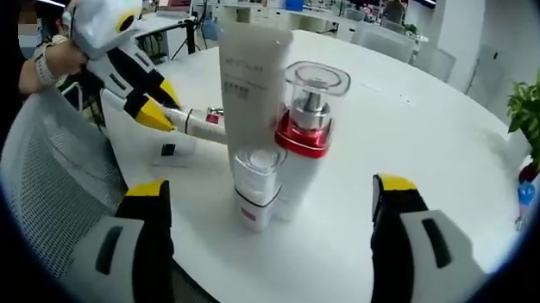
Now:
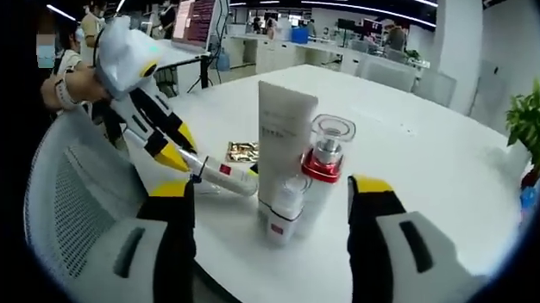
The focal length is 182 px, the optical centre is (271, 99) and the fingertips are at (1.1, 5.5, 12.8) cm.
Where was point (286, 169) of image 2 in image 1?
[254, 137]
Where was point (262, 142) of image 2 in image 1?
[225, 100]
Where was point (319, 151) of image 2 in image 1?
[298, 111]
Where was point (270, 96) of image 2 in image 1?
[233, 38]
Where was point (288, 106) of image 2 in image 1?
[255, 50]
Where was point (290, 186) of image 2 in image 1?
[256, 161]
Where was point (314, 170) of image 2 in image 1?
[292, 139]
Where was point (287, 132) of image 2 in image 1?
[254, 86]
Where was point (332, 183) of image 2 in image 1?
[318, 159]
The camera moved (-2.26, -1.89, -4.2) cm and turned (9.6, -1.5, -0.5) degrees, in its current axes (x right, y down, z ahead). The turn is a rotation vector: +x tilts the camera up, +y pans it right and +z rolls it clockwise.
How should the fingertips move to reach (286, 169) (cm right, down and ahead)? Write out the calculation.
Same point in image 1: (254, 137)
Lens distortion: small
Without the rotation = (254, 137) rotated by (-9.6, 1.5, 0.5) degrees = (258, 170)
Parallax in x = 258 - 286 = -28 px
Pixels from centre = 258 - 271 = -13 px
Depth = (focal length · move right - pixels from centre · move ahead) / parallax = (182 · (-2.26) - (-13) · (-4.2)) / (-28) = (-411.32 - 54.6) / (-28) = -465.92 / (-28) = 16.6 cm
Right of the camera ≈ 1.5 cm
Down from the camera ≈ 6.7 cm
Offset = (right, down, depth) - fingertips = (1.5, 6.7, 16.6) - (1.1, 5.5, 12.8) = (0.4, 1.2, 3.8) cm
Between the fingers? no
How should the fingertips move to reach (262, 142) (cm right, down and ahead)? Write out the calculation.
Same point in image 1: (225, 100)
Lens distortion: small
Without the rotation = (225, 100) rotated by (-9.6, 1.5, 0.5) degrees = (229, 130)
Parallax in x = 229 - 262 = -33 px
Pixels from centre = 229 - 271 = -42 px
Depth = (focal length · move right - pixels from centre · move ahead) / parallax = (182 · (-2.26) - (-42) · (-4.2)) / (-33) = (-411.32 - 176.4) / (-33) = -587.72 / (-33) = 17.8 cm
Right of the camera = (x - centre x) · depth / focal length = (262 - 271) · 17.8 / 182 = -0.9 cm
Down from the camera = (y - centre y) · depth / focal length = (142 - 99) · 17.8 / 182 = 4.2 cm
Offset = (right, down, depth) - fingertips = (-0.9, 4.2, 17.8) - (1.1, 5.5, 12.8) = (-2.0, -1.3, 5.0) cm
Between the fingers? no
